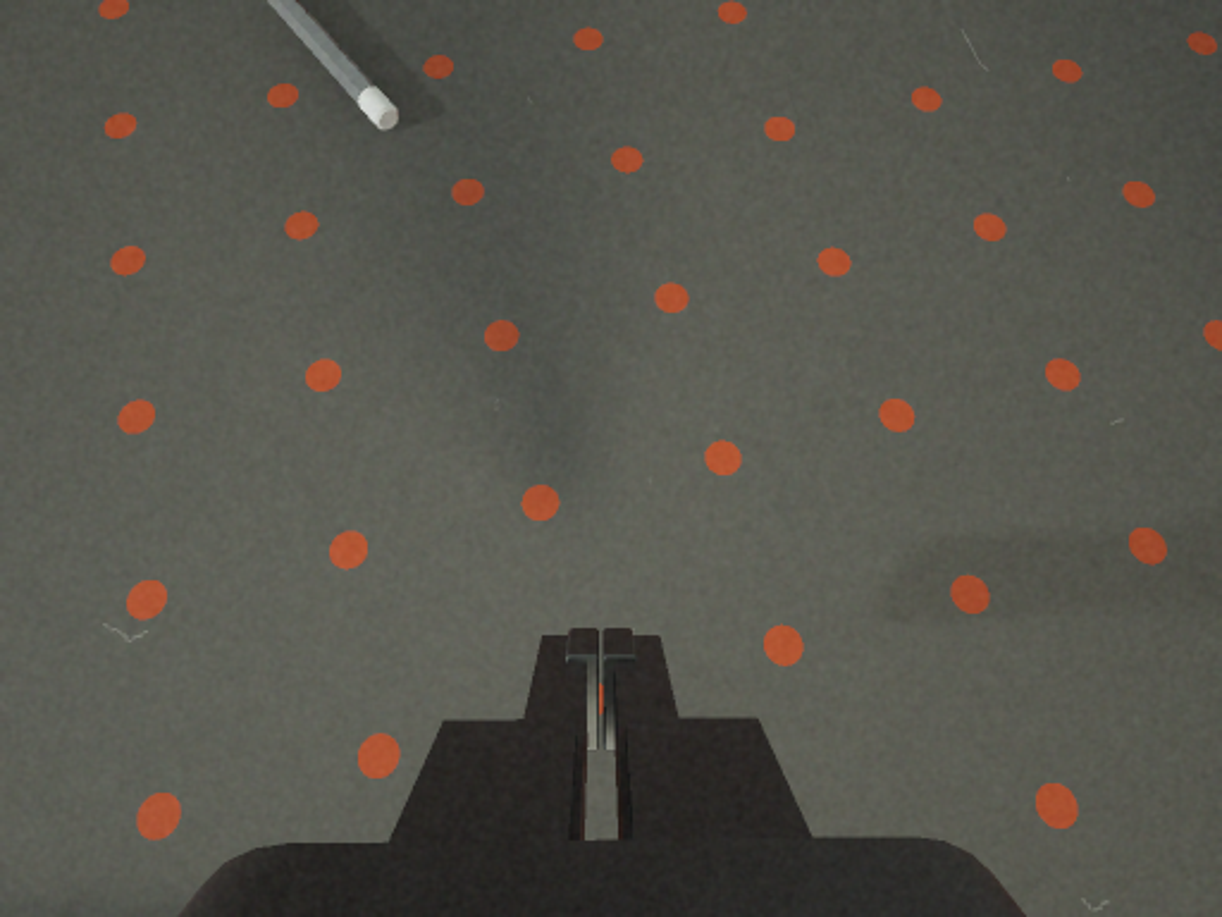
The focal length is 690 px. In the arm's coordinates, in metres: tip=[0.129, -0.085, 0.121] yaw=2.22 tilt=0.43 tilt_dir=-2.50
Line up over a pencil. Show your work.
Pencil: at (337, 63)
Spot straight below the gripper: (600, 672)
Error right in the image ~ -0.092 m
Error up in the image ~ 0.207 m
Image right, in the arm's axes = (cos(yaw), sin(yaw)) = (cos(2.22), sin(2.22)) = (-0.605, 0.797)
Image up, in the arm's axes = (-sin(yaw), cos(yaw)) = (-0.797, -0.605)
Move = error right * image right + error up * image up = -0.092 * (-0.605, 0.797) + 0.207 * (-0.797, -0.605) = (-0.109, -0.199) m
Goal = tip + move = (0.129, -0.085) + (-0.109, -0.199) = (0.020, -0.284) m
Length of the move = sqrt((-0.109)**2 + (-0.199)**2) = 0.227 m
Lined up before the move (within 0.02 m)? 0.227 >= 0.02, so no
